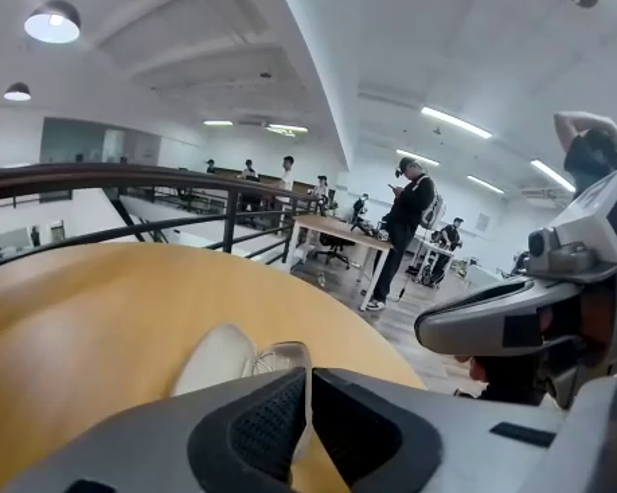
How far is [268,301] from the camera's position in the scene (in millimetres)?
418

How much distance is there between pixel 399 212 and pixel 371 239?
1.545 ft

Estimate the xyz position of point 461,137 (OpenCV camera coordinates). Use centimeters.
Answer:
(374.2, -277.5, 405.6)

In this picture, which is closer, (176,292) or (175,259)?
(176,292)

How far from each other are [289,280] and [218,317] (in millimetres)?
250

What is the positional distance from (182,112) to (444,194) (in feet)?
27.871

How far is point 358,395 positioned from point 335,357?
26.5 centimetres

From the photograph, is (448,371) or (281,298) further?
(448,371)

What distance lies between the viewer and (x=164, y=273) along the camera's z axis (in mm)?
411

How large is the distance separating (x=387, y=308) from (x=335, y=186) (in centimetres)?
437.4

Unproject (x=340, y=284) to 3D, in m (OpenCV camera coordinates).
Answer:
(0.424, 0.491, 2.597)

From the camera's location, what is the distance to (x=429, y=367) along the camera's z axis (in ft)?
4.463

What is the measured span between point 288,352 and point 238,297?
0.656ft

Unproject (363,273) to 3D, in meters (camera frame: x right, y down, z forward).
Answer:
(0.866, 0.415, 3.095)

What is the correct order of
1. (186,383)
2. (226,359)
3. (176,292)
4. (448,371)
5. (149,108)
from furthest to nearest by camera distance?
1. (149,108)
2. (448,371)
3. (176,292)
4. (226,359)
5. (186,383)

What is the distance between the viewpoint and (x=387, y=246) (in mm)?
1843

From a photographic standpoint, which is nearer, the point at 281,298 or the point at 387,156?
the point at 281,298

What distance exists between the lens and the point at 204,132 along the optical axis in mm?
6183

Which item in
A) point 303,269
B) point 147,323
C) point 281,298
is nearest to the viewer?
point 147,323

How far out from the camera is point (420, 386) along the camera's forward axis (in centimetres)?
27.0

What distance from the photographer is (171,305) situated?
12.44 inches

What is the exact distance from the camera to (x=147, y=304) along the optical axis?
0.976 feet

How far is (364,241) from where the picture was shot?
1852 mm
